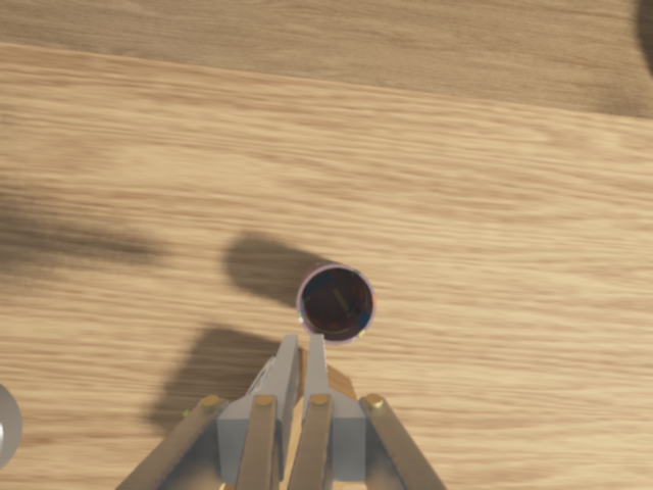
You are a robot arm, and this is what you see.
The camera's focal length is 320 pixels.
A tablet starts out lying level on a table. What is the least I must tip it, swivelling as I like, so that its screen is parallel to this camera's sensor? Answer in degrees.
approx. 4 degrees
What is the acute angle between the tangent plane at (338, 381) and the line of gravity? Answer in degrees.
approx. 0 degrees
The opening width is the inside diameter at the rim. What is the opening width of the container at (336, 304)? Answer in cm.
approx. 4.7cm
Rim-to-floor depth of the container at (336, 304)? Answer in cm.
approx. 6.9cm
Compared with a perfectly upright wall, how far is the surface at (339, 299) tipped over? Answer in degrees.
approx. 90 degrees
